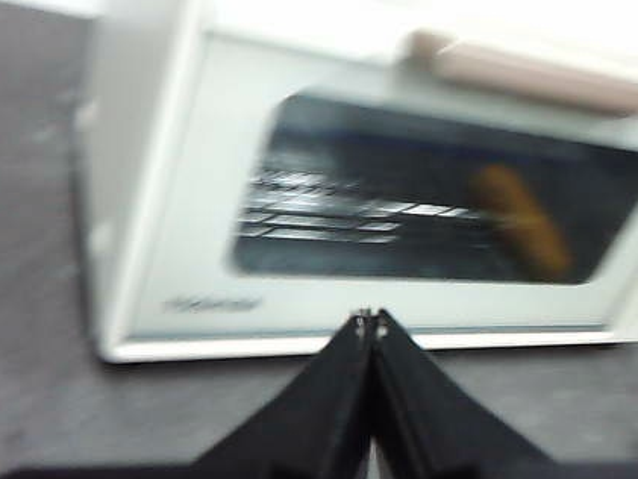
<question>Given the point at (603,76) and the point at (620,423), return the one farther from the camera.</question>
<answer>the point at (620,423)</answer>
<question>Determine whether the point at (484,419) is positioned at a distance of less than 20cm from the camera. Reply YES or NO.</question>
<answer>YES</answer>
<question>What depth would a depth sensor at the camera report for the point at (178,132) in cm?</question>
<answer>25.3cm</answer>
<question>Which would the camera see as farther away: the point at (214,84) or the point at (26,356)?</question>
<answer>the point at (26,356)</answer>
